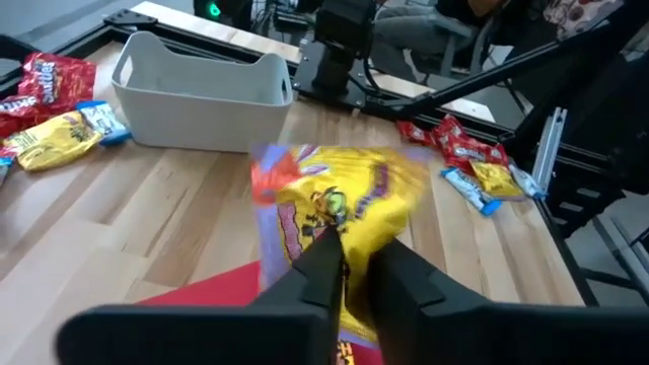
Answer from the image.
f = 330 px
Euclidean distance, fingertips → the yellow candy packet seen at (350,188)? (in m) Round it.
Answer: 0.02 m
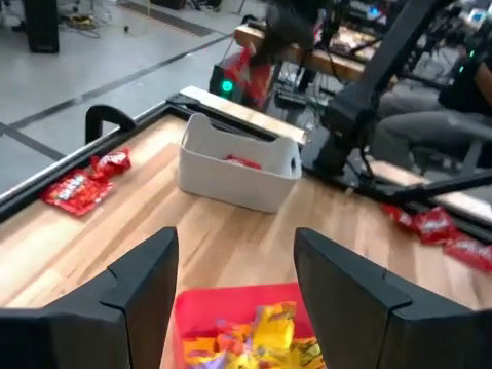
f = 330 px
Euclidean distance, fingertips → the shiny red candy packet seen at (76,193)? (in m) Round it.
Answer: 0.43 m
